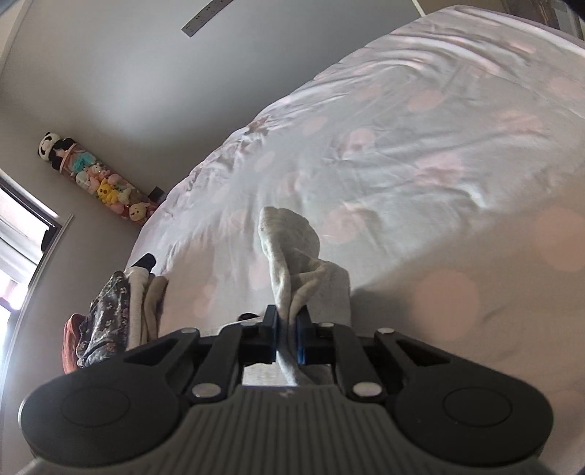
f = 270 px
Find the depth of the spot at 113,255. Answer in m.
I'd estimate 1.80 m.
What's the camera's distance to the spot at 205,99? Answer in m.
I'd say 1.53 m.
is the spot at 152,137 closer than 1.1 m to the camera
no
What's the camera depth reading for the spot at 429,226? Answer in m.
Approximately 0.28 m.
